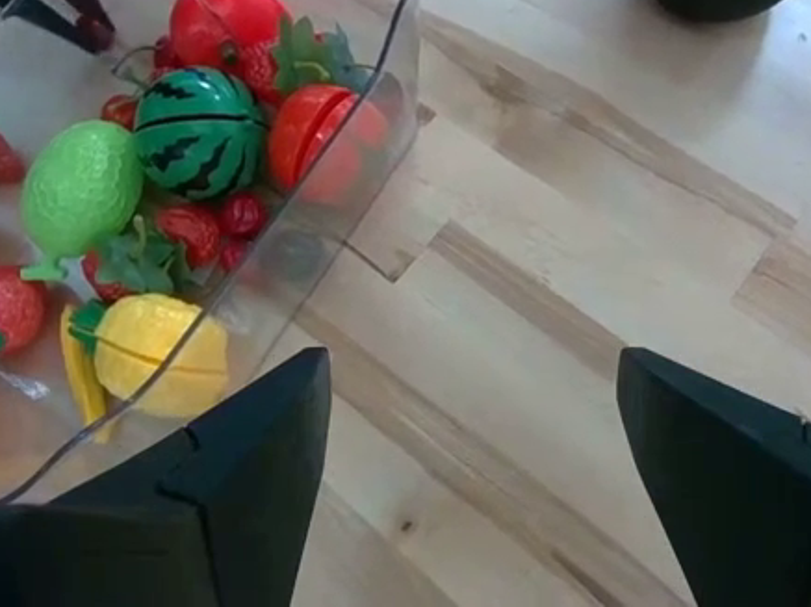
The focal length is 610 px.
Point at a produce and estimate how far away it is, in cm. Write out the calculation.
Position in the image: (195, 130)
Edge pixels: (134, 134), (264, 134)
Size in the image = 264 − 134 = 130 px
True size ≈ 5.8 cm
Distance = focal length × true size ÷ size in the image = 610 × 5.8 ÷ 130 = 27.2 cm
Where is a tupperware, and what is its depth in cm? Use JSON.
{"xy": [329, 180], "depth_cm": 24.7}
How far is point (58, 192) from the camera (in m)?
0.272
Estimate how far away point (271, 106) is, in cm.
28.3
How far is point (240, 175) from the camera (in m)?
0.278
